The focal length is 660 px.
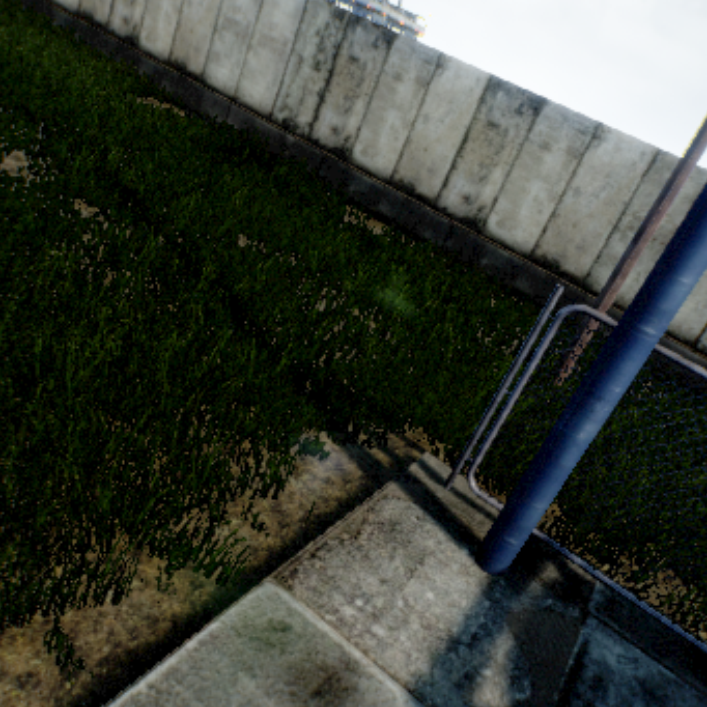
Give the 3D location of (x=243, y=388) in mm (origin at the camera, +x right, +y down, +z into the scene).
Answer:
(-1074, 352, 6538)

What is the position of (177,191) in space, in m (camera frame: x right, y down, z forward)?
(-2.84, -2.61, 10.83)

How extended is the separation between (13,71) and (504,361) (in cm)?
1173

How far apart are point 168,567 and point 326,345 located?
4.07 meters

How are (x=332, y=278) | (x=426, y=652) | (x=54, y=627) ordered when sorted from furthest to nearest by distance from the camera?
(x=332, y=278), (x=426, y=652), (x=54, y=627)

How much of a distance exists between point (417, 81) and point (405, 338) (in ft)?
25.5

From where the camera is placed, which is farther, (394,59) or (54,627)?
(394,59)

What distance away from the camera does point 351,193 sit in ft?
51.8

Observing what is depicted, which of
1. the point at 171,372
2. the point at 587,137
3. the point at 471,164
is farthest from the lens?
the point at 471,164

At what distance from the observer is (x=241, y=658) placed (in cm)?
391

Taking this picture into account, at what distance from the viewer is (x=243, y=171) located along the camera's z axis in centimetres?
1303

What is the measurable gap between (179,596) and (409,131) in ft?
41.2

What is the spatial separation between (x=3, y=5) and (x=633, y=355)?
20175 millimetres

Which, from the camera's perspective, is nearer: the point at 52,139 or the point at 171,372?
the point at 171,372

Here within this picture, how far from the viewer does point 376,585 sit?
486cm

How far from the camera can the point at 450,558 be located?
5.46 m

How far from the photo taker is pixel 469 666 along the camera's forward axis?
4.52 meters

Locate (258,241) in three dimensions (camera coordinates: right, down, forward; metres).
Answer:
(-1.53, -1.80, 10.78)

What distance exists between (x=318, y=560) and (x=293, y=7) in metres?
14.5

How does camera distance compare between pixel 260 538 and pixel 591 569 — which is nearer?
pixel 260 538

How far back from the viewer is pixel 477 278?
43.4 feet

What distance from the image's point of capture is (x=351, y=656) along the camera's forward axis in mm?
4222

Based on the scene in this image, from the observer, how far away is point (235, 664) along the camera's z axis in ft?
12.7
